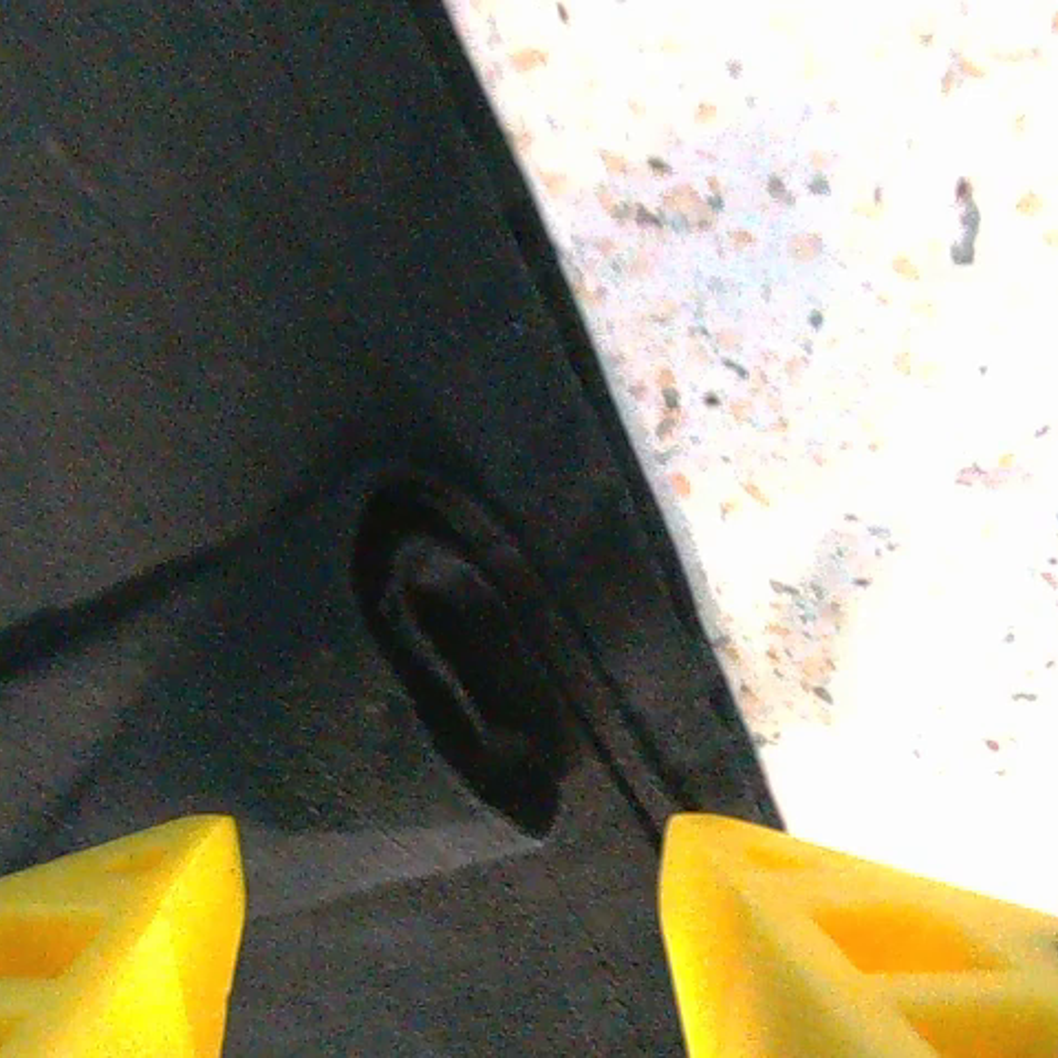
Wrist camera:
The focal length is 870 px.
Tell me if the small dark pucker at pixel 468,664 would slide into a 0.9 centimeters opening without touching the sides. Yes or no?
no
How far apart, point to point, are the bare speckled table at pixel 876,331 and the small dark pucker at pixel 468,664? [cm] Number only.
5.9
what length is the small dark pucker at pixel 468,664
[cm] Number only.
4.5
